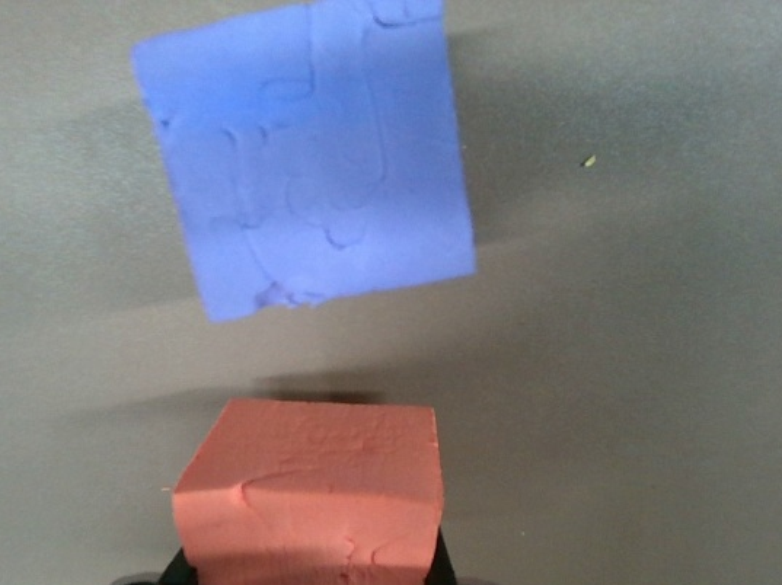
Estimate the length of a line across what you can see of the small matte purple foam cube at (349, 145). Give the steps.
Real size ≈ 5.9 cm
Endpoints: (169, 179), (457, 125)
Apparent size = √((457 - 169)² + (179 - 125)²) = 293 px
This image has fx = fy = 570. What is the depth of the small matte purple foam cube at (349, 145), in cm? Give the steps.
Depth = focal length × real size / apparent size = 570 × 5.9 / 293 = 11.5 cm
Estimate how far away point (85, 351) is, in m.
0.191
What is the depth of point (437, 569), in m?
0.131
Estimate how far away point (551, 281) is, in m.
0.184
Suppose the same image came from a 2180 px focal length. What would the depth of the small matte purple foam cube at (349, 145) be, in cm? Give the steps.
Depth = focal length × real size / apparent size = 2180 × 5.9 / 293 = 43.9 cm
